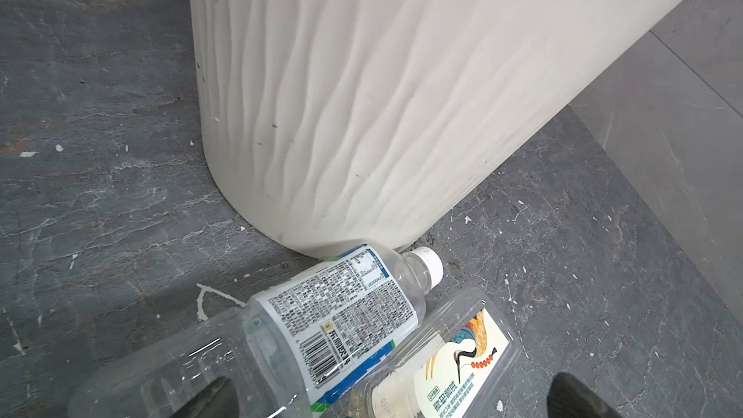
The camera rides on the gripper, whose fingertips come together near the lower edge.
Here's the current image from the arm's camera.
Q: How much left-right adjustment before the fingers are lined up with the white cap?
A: Around 1.0 inches right.
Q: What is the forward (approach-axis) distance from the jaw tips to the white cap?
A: Around 5.4 inches to go.
